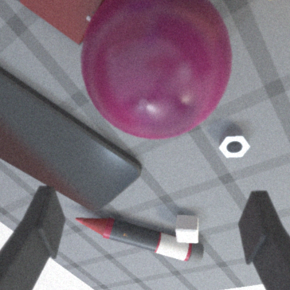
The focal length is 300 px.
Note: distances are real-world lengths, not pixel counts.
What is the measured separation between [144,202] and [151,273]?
118 millimetres

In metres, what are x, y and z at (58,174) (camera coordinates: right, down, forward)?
(-0.068, 0.024, 0.235)

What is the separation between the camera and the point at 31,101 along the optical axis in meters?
0.196

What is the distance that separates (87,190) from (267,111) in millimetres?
144

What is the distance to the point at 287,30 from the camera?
0.155 metres

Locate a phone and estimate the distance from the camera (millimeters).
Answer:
[24,127], 210 millimeters

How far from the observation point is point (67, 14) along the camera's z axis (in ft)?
0.472

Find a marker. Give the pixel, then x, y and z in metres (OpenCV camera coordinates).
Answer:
[145,238], at (0.000, 0.082, 0.259)

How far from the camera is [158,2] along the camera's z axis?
11.1 cm

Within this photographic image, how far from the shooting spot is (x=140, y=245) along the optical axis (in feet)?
0.852

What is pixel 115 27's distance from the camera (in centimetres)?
11.3

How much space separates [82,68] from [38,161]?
0.121 metres

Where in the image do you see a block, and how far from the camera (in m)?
[187, 229], 0.239 m

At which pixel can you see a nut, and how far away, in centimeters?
(235,148), 19.9 centimeters

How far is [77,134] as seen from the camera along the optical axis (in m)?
0.207

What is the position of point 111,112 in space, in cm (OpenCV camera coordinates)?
(-1.4, -1.3, 12.5)

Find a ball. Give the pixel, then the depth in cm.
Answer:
(156, 58), 10.8 cm

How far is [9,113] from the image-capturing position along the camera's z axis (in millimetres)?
205
